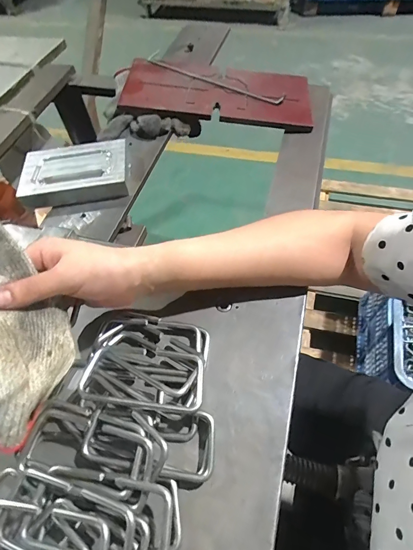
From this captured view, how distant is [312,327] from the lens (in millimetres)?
1140

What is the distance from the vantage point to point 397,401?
51.5 cm

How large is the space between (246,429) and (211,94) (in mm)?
512

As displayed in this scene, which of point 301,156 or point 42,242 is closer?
point 42,242

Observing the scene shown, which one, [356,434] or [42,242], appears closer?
[42,242]

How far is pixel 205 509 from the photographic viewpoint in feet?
0.838

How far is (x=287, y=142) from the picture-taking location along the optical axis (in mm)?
492

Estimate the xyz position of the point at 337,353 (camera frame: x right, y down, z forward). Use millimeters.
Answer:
(429, 258, 1093)

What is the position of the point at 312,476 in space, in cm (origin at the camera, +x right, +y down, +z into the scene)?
(13.2, 25.2, 41.8)

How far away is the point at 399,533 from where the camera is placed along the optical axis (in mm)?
262

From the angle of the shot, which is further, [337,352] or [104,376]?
[337,352]

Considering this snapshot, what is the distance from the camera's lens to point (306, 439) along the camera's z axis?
491mm

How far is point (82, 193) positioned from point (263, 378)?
1.078ft

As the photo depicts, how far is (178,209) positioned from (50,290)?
3.946ft

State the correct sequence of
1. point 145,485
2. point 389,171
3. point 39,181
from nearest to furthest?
1. point 145,485
2. point 39,181
3. point 389,171

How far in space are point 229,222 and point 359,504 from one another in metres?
1.196

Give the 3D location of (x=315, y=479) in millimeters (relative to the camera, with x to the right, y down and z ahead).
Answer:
(136, 255, 416)

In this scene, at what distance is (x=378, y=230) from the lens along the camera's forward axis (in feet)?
1.023

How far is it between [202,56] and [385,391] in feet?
2.441

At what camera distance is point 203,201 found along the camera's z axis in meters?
1.508

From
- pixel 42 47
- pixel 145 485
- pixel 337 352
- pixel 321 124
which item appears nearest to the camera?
pixel 145 485

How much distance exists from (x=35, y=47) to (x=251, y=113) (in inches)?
23.21

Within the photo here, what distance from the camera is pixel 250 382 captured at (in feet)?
1.004
